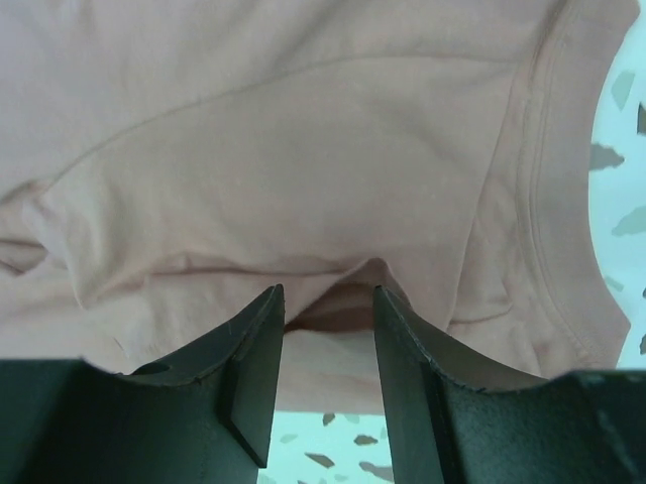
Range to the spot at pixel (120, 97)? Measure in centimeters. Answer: approximately 15.1 centimeters
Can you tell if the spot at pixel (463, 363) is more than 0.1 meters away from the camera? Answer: no
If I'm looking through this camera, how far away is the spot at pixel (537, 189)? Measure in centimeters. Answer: approximately 17.4 centimeters
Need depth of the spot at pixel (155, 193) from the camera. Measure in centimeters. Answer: approximately 17.6 centimeters
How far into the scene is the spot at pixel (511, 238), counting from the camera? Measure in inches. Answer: approximately 7.2 inches
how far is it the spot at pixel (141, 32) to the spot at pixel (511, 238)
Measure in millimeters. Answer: approximately 173 millimeters
